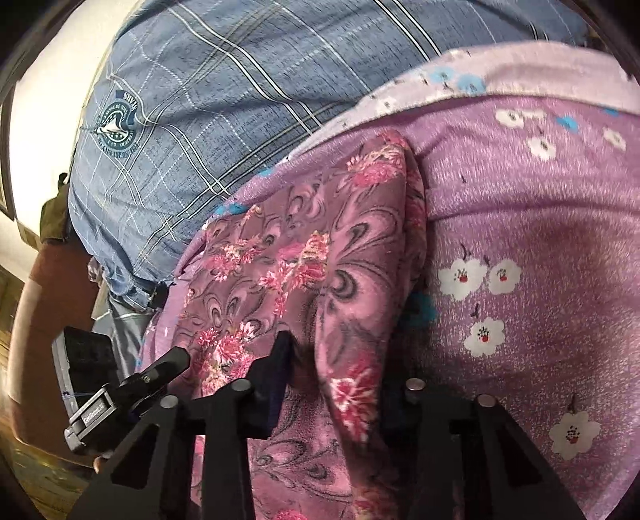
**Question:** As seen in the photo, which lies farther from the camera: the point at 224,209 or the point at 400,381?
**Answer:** The point at 224,209 is further away.

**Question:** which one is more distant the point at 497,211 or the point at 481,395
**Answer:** The more distant is the point at 497,211.

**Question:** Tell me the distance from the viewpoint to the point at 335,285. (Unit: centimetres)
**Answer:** 10.4 cm.

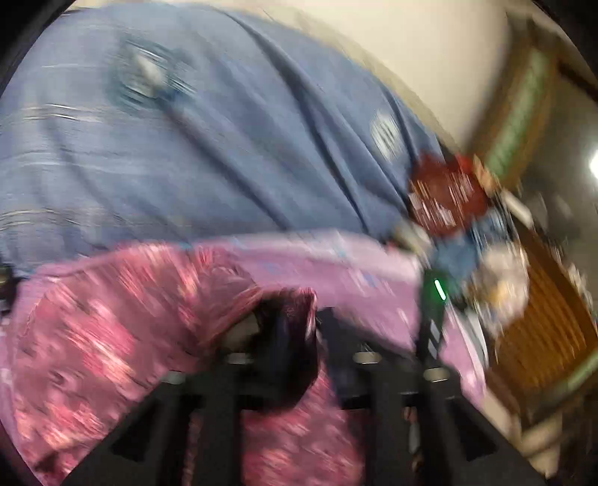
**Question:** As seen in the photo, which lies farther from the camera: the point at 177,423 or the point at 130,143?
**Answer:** The point at 130,143 is further away.

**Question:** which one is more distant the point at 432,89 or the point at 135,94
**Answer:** The more distant is the point at 432,89.

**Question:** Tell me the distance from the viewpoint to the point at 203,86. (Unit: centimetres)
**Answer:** 24.1 cm.

